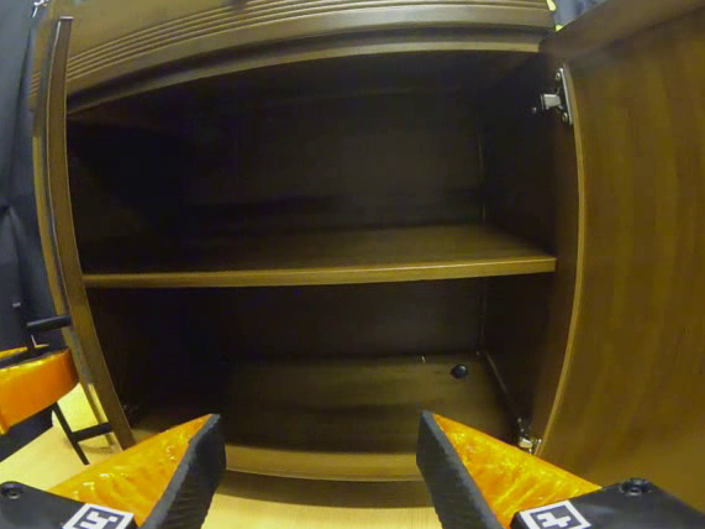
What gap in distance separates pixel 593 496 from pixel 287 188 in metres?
0.624

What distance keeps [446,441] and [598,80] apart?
274 millimetres

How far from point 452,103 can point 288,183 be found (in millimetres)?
310

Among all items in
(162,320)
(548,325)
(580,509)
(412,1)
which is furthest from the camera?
(162,320)

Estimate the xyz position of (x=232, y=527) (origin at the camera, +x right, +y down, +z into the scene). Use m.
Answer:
(-0.140, 0.375, 0.377)

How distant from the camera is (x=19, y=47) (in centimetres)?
62.9

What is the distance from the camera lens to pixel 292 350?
2.318 ft

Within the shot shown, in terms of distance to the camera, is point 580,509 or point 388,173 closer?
point 580,509

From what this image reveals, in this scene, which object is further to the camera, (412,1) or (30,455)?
(30,455)

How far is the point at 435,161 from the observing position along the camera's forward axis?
609mm

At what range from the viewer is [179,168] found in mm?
622

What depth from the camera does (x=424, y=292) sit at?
2.180ft

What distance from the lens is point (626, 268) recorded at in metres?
0.226

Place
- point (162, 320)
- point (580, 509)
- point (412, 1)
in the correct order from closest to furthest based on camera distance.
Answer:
point (580, 509) < point (412, 1) < point (162, 320)

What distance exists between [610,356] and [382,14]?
0.341m

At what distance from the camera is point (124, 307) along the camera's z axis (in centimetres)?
46.0

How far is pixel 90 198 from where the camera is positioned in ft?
1.327

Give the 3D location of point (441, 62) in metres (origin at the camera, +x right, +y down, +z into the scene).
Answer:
(0.087, -0.211, 0.318)

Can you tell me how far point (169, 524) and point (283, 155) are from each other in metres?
0.618

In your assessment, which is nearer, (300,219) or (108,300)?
(108,300)

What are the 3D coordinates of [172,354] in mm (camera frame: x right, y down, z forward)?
(-285, 165, 573)

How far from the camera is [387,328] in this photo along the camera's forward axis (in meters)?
0.685

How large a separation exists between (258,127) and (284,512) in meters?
0.653
